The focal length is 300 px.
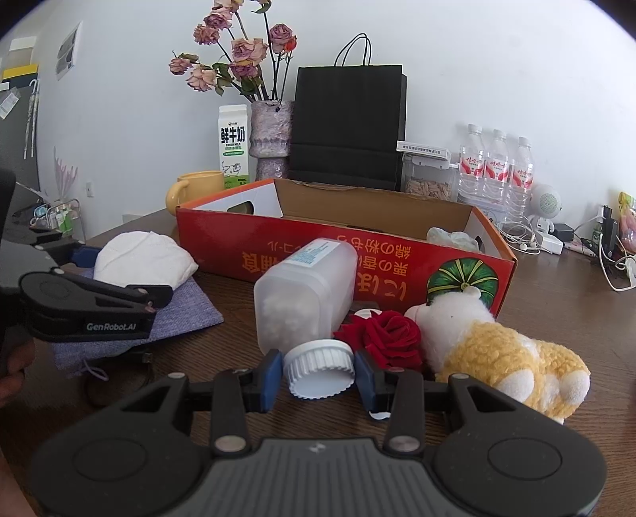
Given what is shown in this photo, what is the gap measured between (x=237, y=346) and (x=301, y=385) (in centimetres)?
8.6

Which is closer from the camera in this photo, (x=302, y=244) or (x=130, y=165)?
(x=302, y=244)

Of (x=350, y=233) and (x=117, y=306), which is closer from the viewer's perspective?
(x=117, y=306)

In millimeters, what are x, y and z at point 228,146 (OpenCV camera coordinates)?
(-218, -339, 634)

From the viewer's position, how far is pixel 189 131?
845mm

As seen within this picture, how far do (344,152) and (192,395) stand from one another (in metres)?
0.623

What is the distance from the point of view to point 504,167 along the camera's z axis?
52.9 cm

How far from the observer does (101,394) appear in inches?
5.89

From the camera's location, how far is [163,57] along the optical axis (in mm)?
745

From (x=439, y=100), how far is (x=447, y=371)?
0.679 m

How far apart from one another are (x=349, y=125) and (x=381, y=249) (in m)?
0.476

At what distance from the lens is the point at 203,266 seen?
303mm

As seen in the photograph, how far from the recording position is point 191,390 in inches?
3.45

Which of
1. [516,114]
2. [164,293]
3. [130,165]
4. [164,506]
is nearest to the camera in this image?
[164,506]

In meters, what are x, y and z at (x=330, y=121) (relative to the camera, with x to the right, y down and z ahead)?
(0.025, -0.370, 0.588)

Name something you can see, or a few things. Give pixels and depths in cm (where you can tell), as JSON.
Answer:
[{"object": "white-and-yellow plush toy", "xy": [497, 350], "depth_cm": 12.3}, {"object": "red cardboard box", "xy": [397, 275], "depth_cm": 23.2}, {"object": "clear plastic bottle", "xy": [306, 294]}]

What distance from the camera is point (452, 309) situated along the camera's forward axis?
17.7 centimetres

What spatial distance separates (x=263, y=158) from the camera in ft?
2.237
